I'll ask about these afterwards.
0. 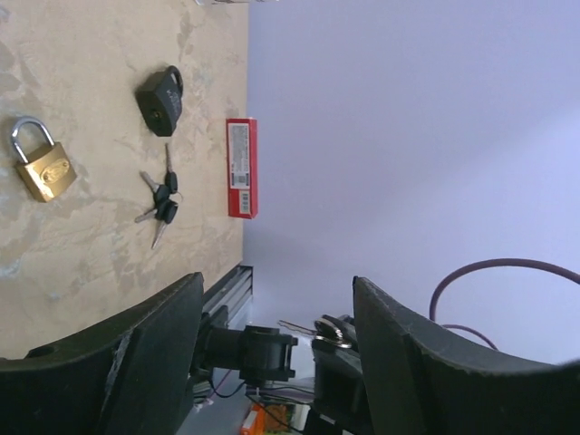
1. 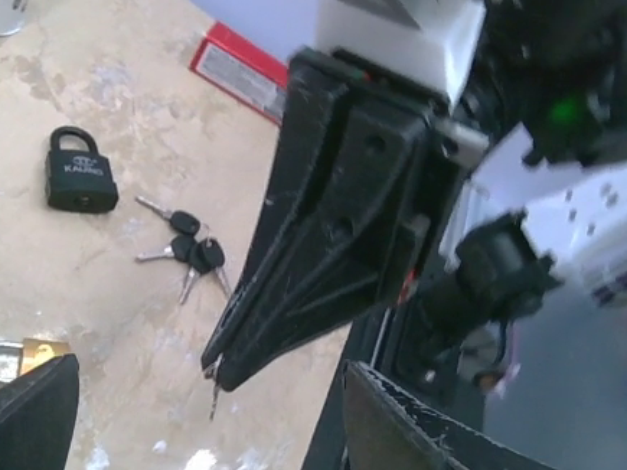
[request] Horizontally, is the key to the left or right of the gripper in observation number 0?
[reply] Left
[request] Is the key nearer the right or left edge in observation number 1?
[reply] Left
